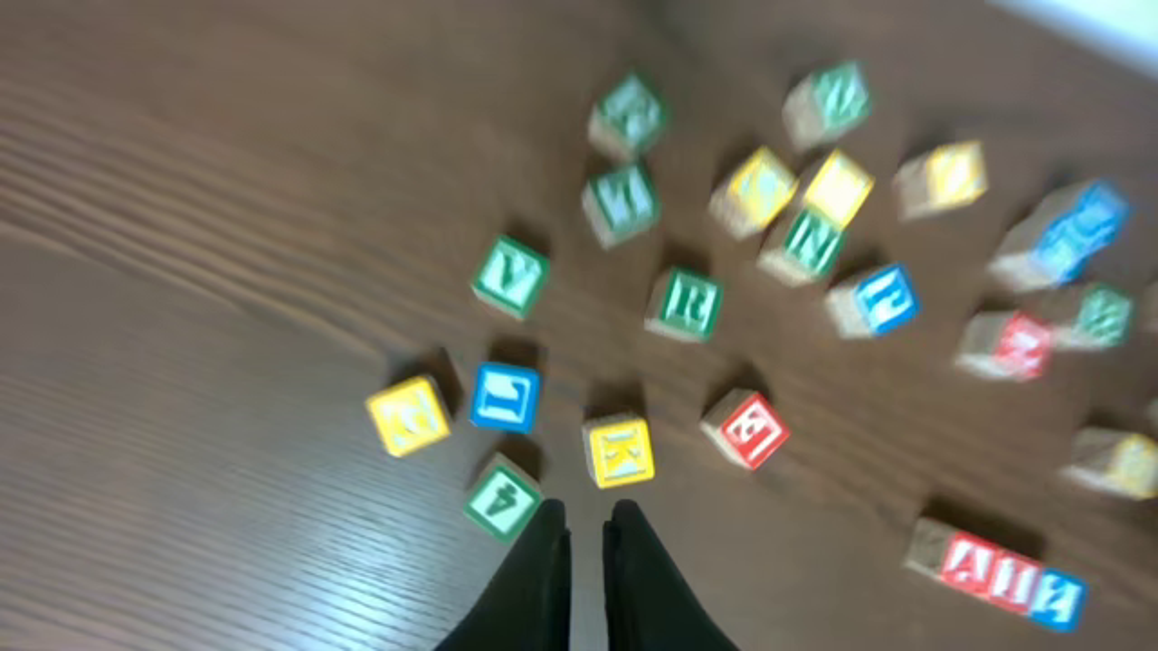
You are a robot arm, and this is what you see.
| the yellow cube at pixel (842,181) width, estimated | 3cm |
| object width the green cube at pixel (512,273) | 3cm |
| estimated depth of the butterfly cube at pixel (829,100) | 33cm |
